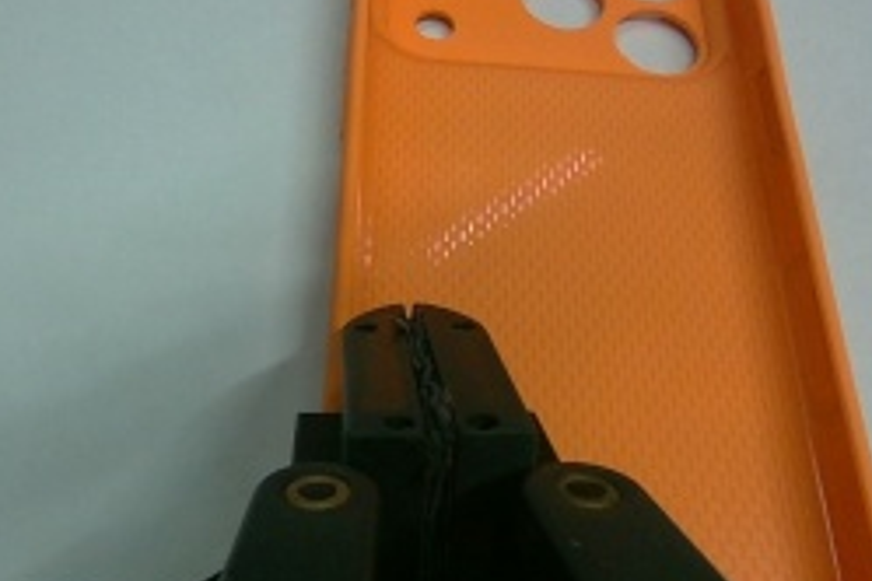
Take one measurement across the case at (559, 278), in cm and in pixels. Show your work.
Physical size ≈ 8.1 cm
Endpoints: (334, 278), (828, 278)
Apparent size = 828 - 334 = 494 px
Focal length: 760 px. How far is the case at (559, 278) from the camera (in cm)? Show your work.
Distance from the camera = focal length * physical size / apparent size = 760 * 8.1 / 494 = 12.5 cm
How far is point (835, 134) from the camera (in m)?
0.14
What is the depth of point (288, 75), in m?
0.14
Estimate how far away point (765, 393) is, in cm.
11.8
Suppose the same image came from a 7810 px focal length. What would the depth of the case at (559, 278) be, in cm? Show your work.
Distance from the camera = focal length * physical size / apparent size = 7810 * 8.1 / 494 = 128.1 cm
